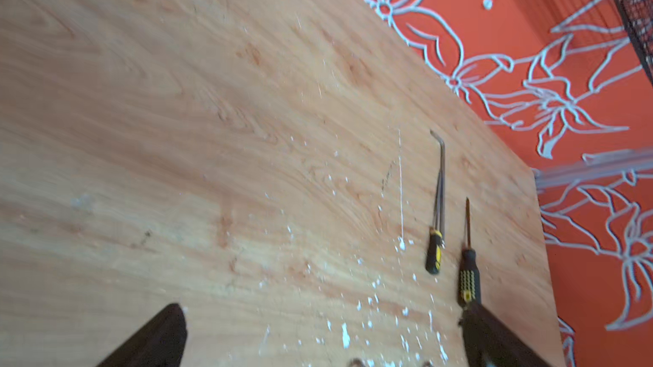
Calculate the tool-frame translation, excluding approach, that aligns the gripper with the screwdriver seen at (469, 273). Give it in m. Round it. 0.23 to the right; 0.26 down
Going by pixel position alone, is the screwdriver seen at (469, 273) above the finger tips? yes
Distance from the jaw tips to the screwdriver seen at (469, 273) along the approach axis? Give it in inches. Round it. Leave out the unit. 10
